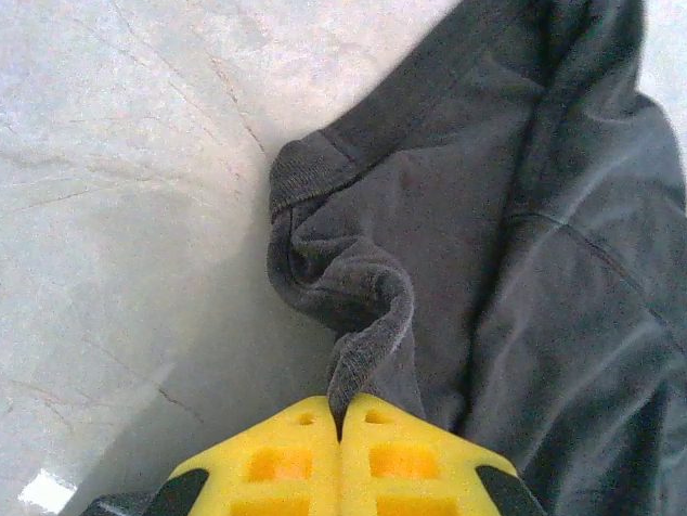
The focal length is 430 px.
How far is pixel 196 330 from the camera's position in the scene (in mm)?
162

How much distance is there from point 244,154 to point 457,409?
0.154 metres

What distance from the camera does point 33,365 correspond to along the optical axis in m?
0.140

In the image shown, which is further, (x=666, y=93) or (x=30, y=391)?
(x=666, y=93)

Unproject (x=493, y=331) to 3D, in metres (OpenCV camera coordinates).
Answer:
(0.074, 0.036, 0.210)

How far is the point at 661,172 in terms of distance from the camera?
260 mm

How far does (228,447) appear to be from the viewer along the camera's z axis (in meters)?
0.068

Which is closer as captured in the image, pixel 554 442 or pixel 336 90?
pixel 336 90

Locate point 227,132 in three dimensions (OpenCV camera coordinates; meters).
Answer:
(-0.045, -0.048, 0.162)

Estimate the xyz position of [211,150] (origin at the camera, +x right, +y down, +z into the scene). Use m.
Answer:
(-0.050, -0.041, 0.160)

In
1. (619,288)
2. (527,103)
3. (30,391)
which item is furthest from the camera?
(619,288)

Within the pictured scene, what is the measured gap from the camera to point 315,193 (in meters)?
0.170

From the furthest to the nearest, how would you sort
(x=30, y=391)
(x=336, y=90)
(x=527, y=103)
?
(x=527, y=103) → (x=336, y=90) → (x=30, y=391)

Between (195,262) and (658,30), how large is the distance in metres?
0.305

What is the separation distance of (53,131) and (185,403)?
0.352 feet

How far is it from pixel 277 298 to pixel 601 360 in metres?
0.184

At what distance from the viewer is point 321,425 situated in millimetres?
76

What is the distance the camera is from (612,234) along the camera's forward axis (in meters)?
0.248

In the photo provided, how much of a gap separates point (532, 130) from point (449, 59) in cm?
5.8

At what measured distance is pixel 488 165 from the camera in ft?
0.690

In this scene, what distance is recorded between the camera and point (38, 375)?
141 millimetres

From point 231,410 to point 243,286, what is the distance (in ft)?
0.166

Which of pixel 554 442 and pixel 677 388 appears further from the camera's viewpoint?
pixel 677 388
